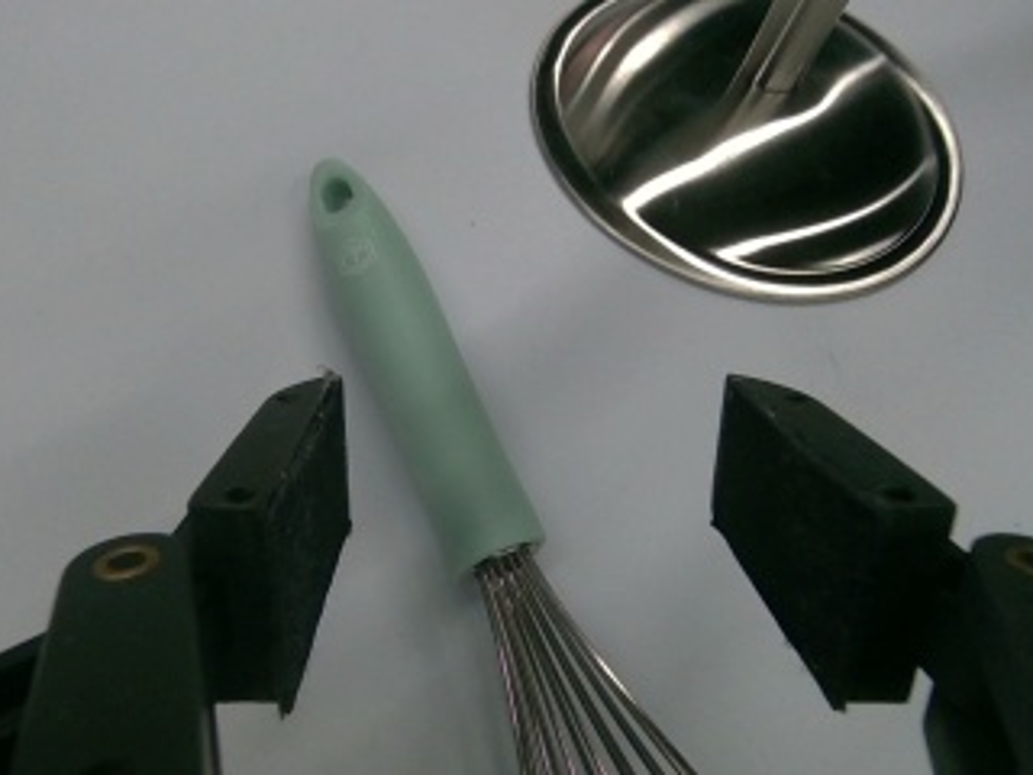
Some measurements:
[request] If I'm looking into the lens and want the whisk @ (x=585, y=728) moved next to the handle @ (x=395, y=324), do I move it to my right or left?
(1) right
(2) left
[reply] 1
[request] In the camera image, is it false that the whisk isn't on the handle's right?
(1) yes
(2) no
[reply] 1
